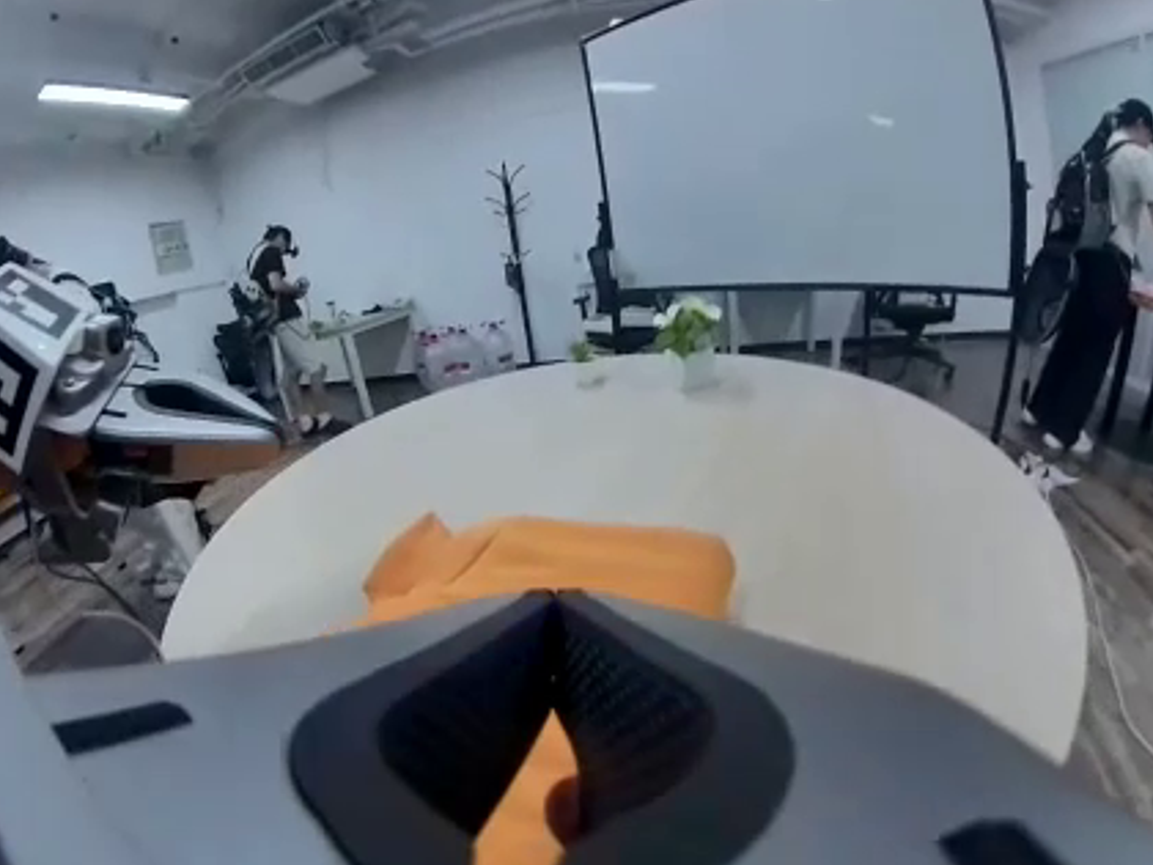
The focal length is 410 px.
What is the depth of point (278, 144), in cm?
338.9
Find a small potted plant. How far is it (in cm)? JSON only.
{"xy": [687, 325], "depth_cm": 63.2}
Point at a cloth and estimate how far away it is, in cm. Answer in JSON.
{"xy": [682, 569], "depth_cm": 24.5}
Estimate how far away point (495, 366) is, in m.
3.363
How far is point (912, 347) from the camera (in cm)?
236.3
